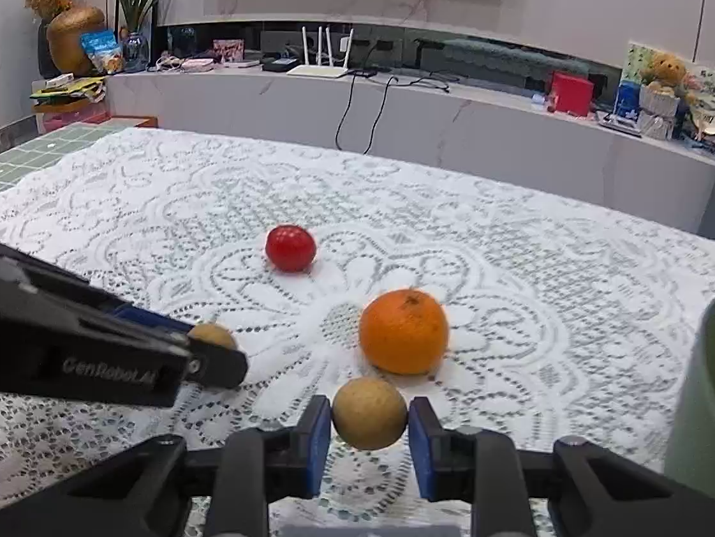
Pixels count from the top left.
Q1. If columns are counted from the image's left edge, is the red tomato @ (x=287, y=246)'s column number minus the orange @ (x=404, y=327)'s negative or positive?
A. negative
B. positive
A1. A.

Q2. Sweeping the red tomato @ (x=287, y=246) away from the orange @ (x=404, y=327) means moving it which way in the image, left or right?
A. left
B. right
A2. A.

